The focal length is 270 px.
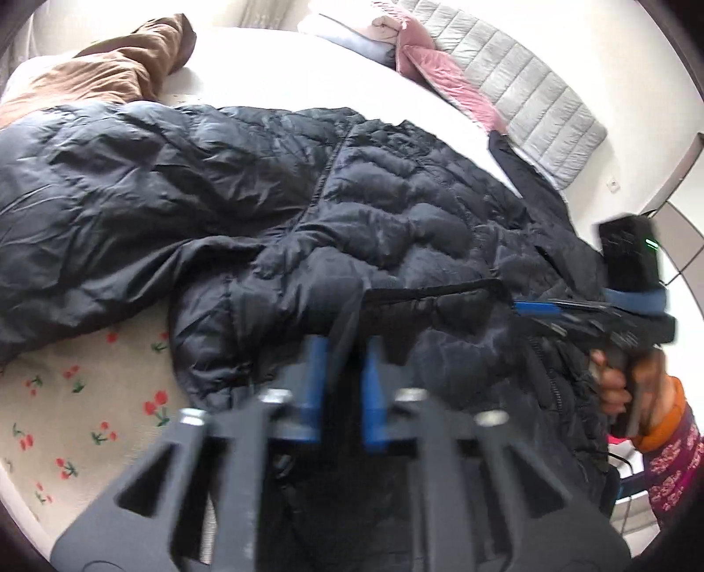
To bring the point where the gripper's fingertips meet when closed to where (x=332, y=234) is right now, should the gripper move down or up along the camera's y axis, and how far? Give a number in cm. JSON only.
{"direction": "up", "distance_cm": 6.4}

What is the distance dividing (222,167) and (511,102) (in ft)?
5.393

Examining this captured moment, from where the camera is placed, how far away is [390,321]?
0.445 ft

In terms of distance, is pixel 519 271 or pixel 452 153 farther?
pixel 452 153

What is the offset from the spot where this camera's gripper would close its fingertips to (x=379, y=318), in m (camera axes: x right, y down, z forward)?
(0.018, -0.017, 0.001)

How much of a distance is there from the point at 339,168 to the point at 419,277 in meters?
0.116

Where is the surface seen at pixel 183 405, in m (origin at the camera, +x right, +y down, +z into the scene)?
(-0.068, 0.052, 0.092)

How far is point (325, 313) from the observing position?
0.406 feet

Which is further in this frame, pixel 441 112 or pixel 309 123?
pixel 441 112

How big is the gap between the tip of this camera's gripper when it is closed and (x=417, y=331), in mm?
45

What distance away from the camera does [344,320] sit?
123 mm

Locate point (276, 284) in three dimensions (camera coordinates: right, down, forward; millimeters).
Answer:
(-30, 1, 121)

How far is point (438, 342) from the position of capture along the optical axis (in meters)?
0.149

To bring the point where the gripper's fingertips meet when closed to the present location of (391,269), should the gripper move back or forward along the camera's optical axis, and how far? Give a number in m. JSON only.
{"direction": "forward", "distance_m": 0.048}

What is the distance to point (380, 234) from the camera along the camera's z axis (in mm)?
186

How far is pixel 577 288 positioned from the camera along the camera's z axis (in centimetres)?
36.7

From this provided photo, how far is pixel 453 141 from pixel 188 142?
68.1cm

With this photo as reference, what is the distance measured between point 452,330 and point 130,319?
18.0 centimetres

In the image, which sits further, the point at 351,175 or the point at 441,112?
the point at 441,112

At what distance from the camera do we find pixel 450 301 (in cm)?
15.9

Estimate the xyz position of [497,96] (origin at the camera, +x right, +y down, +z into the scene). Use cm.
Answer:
(85.9, -103.7, 106.0)

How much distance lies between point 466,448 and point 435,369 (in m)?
0.082

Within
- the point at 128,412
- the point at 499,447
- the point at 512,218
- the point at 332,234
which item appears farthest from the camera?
the point at 512,218

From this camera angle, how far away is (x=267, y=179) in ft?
0.535

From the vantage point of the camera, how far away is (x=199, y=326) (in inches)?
3.82

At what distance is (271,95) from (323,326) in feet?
1.359

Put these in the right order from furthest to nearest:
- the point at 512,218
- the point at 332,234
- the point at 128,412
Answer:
the point at 512,218
the point at 332,234
the point at 128,412
